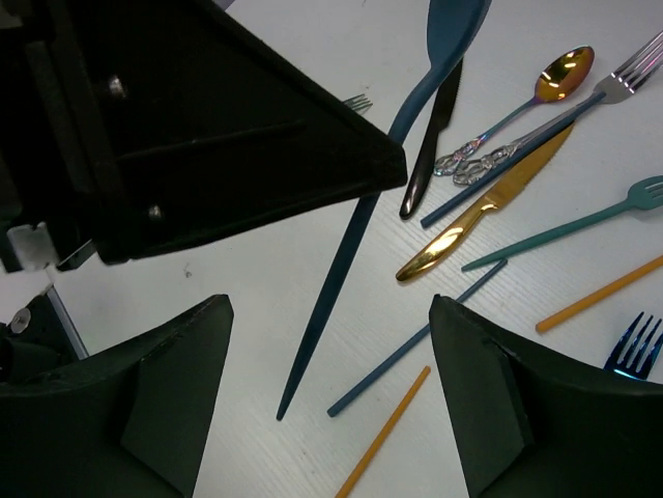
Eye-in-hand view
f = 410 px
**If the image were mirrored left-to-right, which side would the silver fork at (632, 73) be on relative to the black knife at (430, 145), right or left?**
left

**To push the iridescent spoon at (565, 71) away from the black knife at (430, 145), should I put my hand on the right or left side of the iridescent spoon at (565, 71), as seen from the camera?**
left

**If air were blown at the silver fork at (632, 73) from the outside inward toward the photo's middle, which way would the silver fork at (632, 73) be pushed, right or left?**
left

